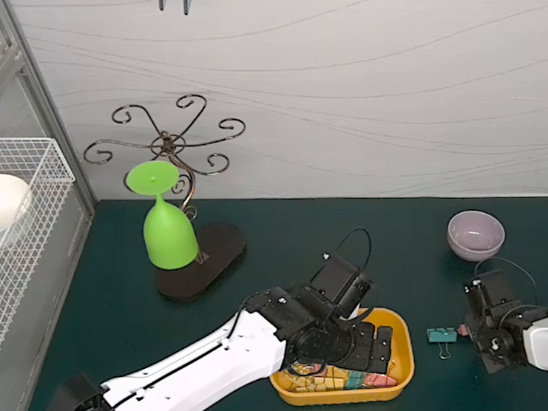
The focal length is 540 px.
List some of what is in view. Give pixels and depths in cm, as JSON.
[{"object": "black metal cup stand", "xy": [220, 246], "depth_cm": 113.9}, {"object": "purple ceramic bowl", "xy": [475, 235], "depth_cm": 114.7}, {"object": "green plastic wine glass", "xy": [171, 242], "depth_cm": 87.0}]
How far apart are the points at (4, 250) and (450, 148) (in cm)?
87.8
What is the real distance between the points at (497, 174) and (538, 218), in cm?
13.5
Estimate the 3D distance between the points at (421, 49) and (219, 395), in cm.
74.7
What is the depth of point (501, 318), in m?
0.769
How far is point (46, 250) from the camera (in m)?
0.741
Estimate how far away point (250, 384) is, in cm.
56.3
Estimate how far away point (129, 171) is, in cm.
80.3
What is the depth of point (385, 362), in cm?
73.4
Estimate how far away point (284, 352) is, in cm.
57.2
